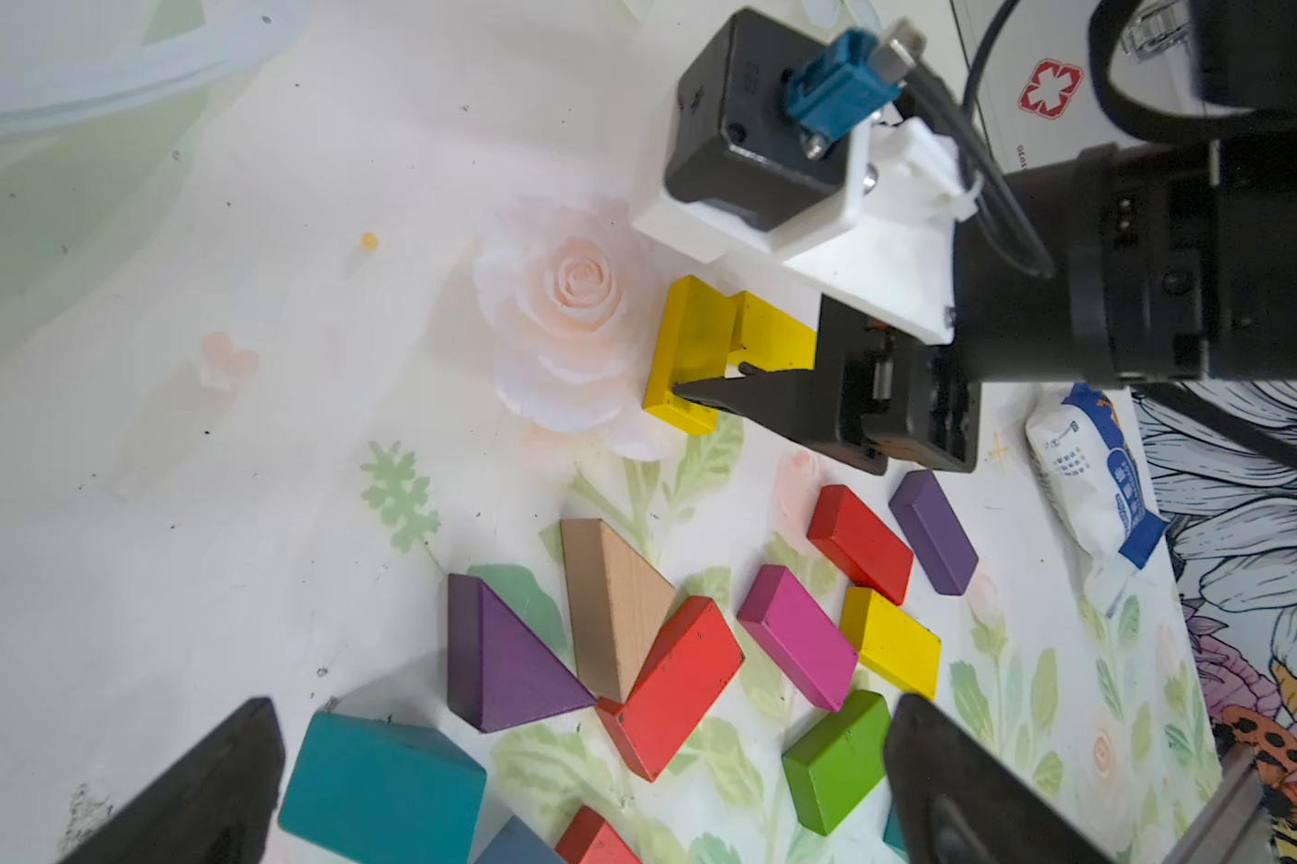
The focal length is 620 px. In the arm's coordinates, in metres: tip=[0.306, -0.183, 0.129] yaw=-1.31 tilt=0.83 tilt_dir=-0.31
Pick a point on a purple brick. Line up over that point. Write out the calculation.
Purple brick: at (932, 527)
Going straight down, the gripper lands at: (397, 623)
Offset right in the image: about 0.286 m
Offset up in the image: about 0.027 m
Image right, in the arm's axes = (cos(yaw), sin(yaw)) = (cos(-1.31), sin(-1.31)) = (0.258, -0.966)
Image up, in the arm's axes = (-sin(yaw), cos(yaw)) = (0.966, 0.258)
Move = offset right * image right + offset up * image up = 0.286 * (0.258, -0.966) + 0.027 * (0.966, 0.258) = (0.100, -0.269) m
New position = tip + move = (0.306, -0.183) + (0.100, -0.269) = (0.406, -0.452) m
Distance to move = sqrt(0.100^2 + (-0.269)^2) = 0.287 m
Lined up already (within 0.02 m)? 0.287 >= 0.02, so no
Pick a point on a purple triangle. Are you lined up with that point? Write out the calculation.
Purple triangle: at (510, 684)
Going straight down, the gripper lands at: (397, 623)
Offset right in the image: about 0.027 m
Offset up in the image: about -0.014 m
Image right, in the arm's axes = (cos(yaw), sin(yaw)) = (cos(-1.31), sin(-1.31)) = (0.258, -0.966)
Image up, in the arm's axes = (-sin(yaw), cos(yaw)) = (0.966, 0.258)
Move = offset right * image right + offset up * image up = 0.027 * (0.258, -0.966) + (-0.014) * (0.966, 0.258) = (-0.007, -0.030) m
New position = tip + move = (0.306, -0.183) + (-0.007, -0.030) = (0.299, -0.213) m
Distance to move = sqrt((-0.007)^2 + (-0.030)^2) = 0.031 m
Lined up (within 0.02 m)? 0.031 >= 0.02, so no
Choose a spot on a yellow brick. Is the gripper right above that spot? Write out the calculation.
Yellow brick: at (895, 646)
Going straight down, the gripper lands at: (397, 623)
Offset right in the image: about 0.243 m
Offset up in the image: about -0.027 m
Image right, in the arm's axes = (cos(yaw), sin(yaw)) = (cos(-1.31), sin(-1.31)) = (0.258, -0.966)
Image up, in the arm's axes = (-sin(yaw), cos(yaw)) = (0.966, 0.258)
Move = offset right * image right + offset up * image up = 0.243 * (0.258, -0.966) + (-0.027) * (0.966, 0.258) = (0.037, -0.242) m
New position = tip + move = (0.306, -0.183) + (0.037, -0.242) = (0.343, -0.425) m
Distance to move = sqrt(0.037^2 + (-0.242)^2) = 0.245 m
Lined up (within 0.02 m)? 0.245 >= 0.02, so no
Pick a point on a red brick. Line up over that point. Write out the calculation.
Red brick: at (846, 531)
Going straight down, the gripper lands at: (397, 623)
Offset right in the image: about 0.213 m
Offset up in the image: about 0.026 m
Image right, in the arm's axes = (cos(yaw), sin(yaw)) = (cos(-1.31), sin(-1.31)) = (0.258, -0.966)
Image up, in the arm's axes = (-sin(yaw), cos(yaw)) = (0.966, 0.258)
Move = offset right * image right + offset up * image up = 0.213 * (0.258, -0.966) + 0.026 * (0.966, 0.258) = (0.080, -0.199) m
New position = tip + move = (0.306, -0.183) + (0.080, -0.199) = (0.386, -0.382) m
Distance to move = sqrt(0.080^2 + (-0.199)^2) = 0.214 m
Lined up already (within 0.02 m)? 0.214 >= 0.02, so no
